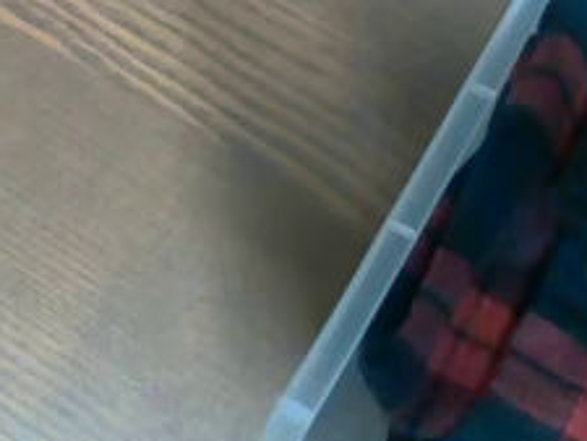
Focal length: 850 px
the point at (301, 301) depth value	0.36 m
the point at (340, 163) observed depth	0.38 m
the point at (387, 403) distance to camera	0.24 m
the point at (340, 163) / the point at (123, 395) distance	0.14 m
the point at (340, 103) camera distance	0.39 m
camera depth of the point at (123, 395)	0.34 m
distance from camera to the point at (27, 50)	0.38 m
